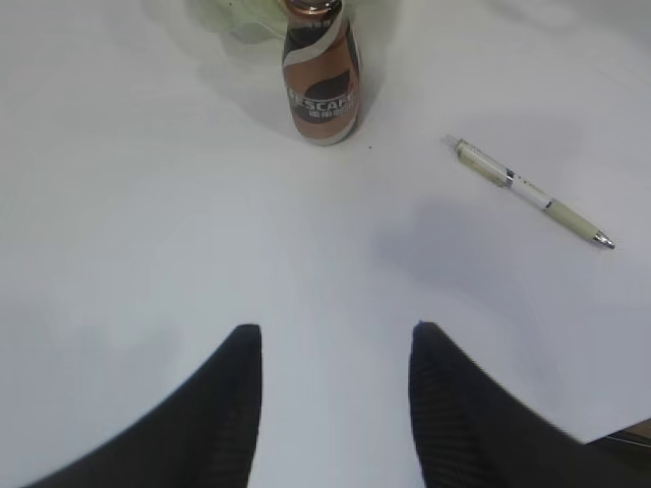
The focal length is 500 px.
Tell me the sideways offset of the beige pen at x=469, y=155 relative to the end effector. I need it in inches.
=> 4.3 inches right
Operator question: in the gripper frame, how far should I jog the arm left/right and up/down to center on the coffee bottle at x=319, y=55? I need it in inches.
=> 0.3 inches left and 2.4 inches up
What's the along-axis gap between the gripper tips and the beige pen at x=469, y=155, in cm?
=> Around 28.9 centimetres
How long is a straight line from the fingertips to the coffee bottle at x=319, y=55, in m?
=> Around 0.242 metres
